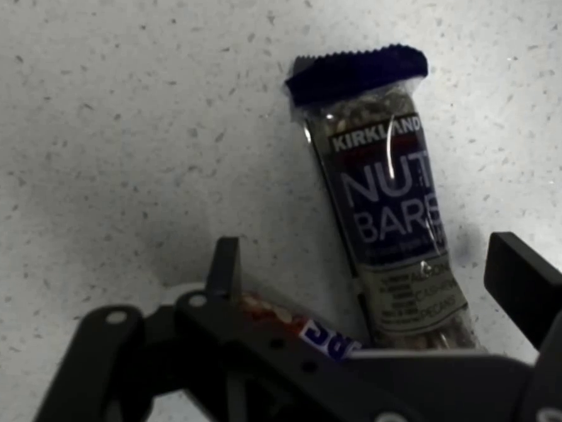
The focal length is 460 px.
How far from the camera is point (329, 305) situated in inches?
7.00

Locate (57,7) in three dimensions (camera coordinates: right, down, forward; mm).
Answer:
(-79, -72, 161)

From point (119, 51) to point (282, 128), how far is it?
6.5 cm

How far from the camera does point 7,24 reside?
0.16m

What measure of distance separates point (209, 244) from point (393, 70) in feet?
0.29

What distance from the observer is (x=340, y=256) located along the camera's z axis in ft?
0.57

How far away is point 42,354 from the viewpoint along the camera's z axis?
0.18 m

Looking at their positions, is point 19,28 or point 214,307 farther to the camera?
point 19,28

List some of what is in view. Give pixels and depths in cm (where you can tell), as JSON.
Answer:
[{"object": "table", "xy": [27, 136], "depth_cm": 17.0}, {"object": "red wrapper", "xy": [298, 326]}, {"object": "nut bar", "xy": [386, 193], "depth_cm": 14.6}]

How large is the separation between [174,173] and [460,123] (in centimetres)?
10.6

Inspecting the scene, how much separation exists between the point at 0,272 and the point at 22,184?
3.7 centimetres

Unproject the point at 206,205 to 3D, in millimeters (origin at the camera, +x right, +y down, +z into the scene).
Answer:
(-28, -2, 172)

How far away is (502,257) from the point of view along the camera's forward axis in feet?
0.48

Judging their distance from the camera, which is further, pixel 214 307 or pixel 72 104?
pixel 72 104

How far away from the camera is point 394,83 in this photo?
5.88 inches

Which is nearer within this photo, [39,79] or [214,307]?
[214,307]

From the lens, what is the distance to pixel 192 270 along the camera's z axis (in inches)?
6.97

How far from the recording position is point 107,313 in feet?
0.35
